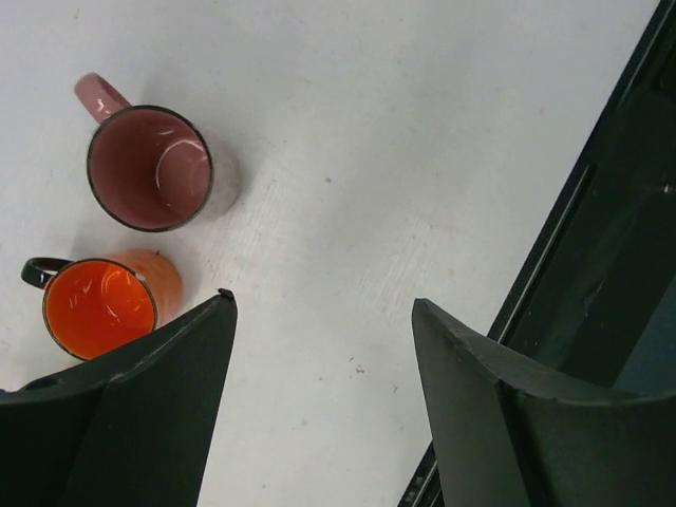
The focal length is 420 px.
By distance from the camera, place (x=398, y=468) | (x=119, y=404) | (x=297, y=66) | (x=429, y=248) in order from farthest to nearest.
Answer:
(x=398, y=468) > (x=429, y=248) > (x=297, y=66) > (x=119, y=404)

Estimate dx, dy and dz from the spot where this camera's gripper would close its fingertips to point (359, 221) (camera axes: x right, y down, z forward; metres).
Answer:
(0.029, -0.054, 0.266)

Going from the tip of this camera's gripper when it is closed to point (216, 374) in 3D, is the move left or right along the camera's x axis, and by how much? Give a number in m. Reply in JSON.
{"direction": "left", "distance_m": 0.033}

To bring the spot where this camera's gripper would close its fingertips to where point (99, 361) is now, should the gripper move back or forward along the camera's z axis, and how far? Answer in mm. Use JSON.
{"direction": "back", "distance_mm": 61}

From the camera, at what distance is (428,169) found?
16.22 inches

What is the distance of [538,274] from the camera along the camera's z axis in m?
0.435

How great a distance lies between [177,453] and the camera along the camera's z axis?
10.0 centimetres

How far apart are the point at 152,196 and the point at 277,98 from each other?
0.484ft

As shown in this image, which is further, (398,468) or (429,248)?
(398,468)

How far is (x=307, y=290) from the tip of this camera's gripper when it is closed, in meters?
0.275

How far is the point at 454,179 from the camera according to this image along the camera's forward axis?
0.415 meters

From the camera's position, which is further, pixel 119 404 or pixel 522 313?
pixel 522 313

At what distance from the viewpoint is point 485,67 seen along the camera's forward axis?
1.316ft

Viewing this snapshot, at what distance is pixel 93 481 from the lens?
6.9cm

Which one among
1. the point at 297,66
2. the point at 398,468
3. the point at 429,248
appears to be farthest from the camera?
the point at 398,468

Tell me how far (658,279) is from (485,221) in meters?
0.204

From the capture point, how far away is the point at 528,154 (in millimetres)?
416

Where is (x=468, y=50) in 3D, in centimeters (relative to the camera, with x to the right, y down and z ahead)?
(12.8, -20.1, 39.8)

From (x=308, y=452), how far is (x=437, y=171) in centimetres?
32.6

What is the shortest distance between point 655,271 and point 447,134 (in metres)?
0.271

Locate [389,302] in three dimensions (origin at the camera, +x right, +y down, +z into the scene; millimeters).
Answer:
(55, 46, 430)

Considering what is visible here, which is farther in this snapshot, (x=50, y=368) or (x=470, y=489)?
(x=50, y=368)

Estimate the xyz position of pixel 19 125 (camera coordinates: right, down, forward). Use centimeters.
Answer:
(-29.5, -12.4, 38.3)

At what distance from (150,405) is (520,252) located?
0.416 meters

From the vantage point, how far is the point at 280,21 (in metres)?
0.384

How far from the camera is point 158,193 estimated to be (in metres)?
0.388

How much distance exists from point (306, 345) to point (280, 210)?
0.464 ft
